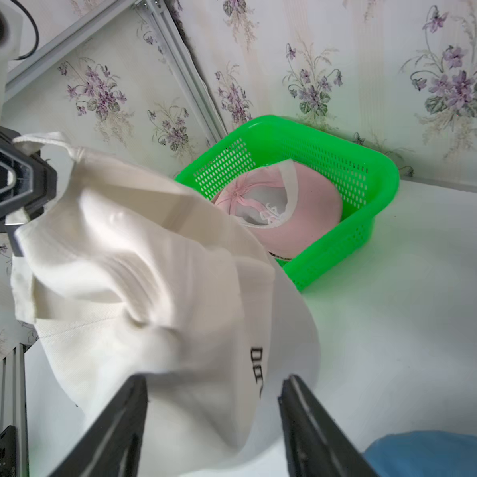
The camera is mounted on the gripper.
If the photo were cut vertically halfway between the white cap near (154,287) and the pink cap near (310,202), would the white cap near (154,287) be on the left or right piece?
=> left
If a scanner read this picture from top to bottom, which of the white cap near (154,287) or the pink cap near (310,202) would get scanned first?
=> the pink cap
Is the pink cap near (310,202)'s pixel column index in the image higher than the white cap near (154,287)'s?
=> yes
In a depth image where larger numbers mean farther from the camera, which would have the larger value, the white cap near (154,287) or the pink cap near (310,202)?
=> the pink cap
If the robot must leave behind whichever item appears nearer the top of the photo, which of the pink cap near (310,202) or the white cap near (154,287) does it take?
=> the white cap
